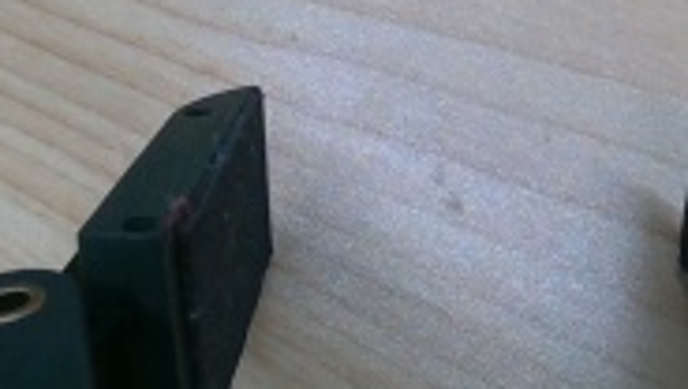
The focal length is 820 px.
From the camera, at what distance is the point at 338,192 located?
0.380 feet

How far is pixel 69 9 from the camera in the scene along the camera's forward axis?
0.435ft

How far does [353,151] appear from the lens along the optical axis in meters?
0.12

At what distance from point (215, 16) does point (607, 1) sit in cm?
6.3

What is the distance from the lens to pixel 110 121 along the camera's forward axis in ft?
0.41

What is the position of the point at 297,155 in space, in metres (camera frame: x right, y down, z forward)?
(-0.006, -0.006, 0.119)

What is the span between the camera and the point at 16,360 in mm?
60

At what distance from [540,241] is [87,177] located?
2.54 inches

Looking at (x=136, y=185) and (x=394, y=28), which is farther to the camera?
(x=394, y=28)

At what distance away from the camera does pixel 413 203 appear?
0.11 metres

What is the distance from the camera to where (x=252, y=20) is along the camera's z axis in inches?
5.09

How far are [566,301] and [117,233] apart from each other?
0.206 ft

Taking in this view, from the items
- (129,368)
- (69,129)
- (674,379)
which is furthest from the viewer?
(69,129)

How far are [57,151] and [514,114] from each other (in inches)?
2.64

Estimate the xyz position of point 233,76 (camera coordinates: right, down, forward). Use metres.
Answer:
(-0.017, -0.018, 0.125)

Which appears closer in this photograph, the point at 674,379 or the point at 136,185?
the point at 136,185

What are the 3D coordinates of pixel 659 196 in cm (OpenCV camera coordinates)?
(4.5, 0.0, 11.2)

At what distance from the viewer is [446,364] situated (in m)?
0.10

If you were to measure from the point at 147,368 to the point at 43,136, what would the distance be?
63mm

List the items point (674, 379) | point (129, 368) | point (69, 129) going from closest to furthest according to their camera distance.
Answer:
point (129, 368), point (674, 379), point (69, 129)

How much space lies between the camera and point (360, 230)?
0.11 metres

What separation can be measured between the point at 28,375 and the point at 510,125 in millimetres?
79
